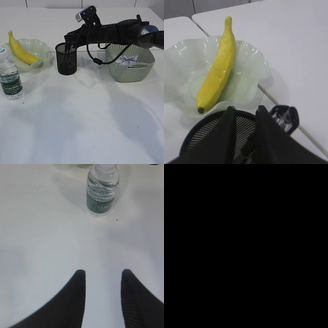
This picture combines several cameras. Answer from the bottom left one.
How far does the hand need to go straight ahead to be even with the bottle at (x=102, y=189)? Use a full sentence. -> Measured along the approach axis, the fingertips are short of the bottle at (x=102, y=189) by 219mm.
